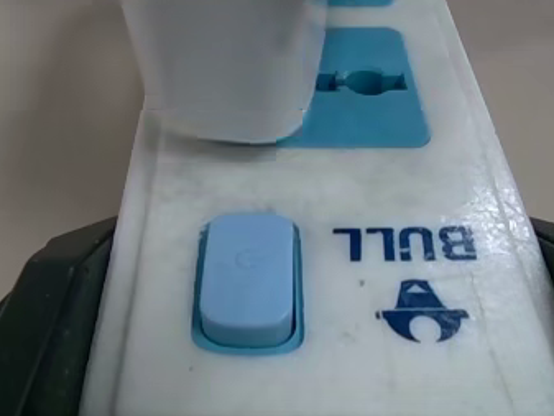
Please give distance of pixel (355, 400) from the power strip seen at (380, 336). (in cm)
The distance from pixel (355, 400) to the power strip seen at (380, 336) is 0.8 centimeters.
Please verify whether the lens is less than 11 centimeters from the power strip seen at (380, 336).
Yes.
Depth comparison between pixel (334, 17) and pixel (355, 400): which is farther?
Of pixel (334, 17) and pixel (355, 400), the one farther from the camera is pixel (334, 17).
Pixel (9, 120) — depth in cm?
The camera sees pixel (9, 120) at a depth of 14.3 centimeters.
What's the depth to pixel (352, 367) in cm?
The range from the camera to pixel (352, 367) is 7.4 centimeters.
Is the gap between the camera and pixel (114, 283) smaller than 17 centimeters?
Yes.
